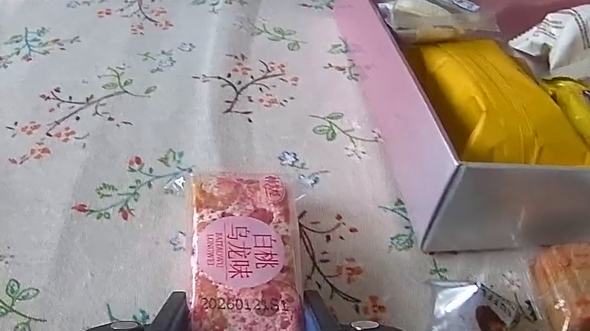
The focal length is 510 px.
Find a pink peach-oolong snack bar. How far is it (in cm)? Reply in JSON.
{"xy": [245, 277], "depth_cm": 13.8}
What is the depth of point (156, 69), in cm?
26.9
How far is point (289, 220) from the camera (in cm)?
15.2
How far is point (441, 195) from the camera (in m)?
0.166
